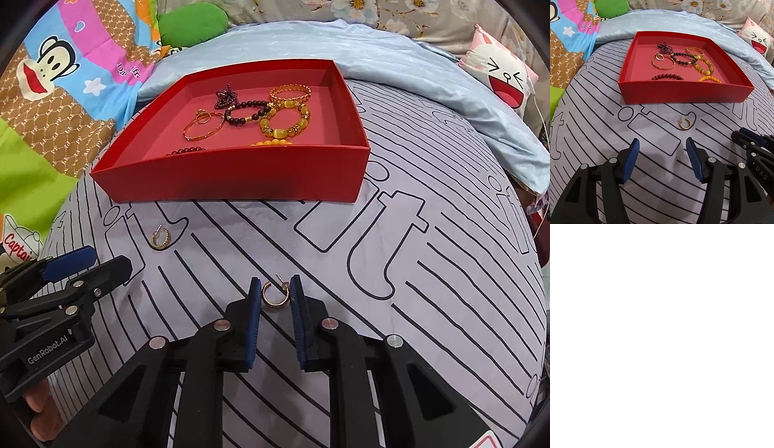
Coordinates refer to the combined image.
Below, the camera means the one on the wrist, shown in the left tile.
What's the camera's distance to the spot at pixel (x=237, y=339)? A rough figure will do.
Roughly 7 cm from the viewpoint.
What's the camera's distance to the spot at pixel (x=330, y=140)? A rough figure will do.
Roughly 19 cm from the viewpoint.
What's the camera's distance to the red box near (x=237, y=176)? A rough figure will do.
Roughly 14 cm from the viewpoint.
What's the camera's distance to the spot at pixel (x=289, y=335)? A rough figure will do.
Roughly 11 cm from the viewpoint.
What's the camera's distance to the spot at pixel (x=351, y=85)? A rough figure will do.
Roughly 26 cm from the viewpoint.
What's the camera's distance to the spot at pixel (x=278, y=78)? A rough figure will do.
Roughly 26 cm from the viewpoint.
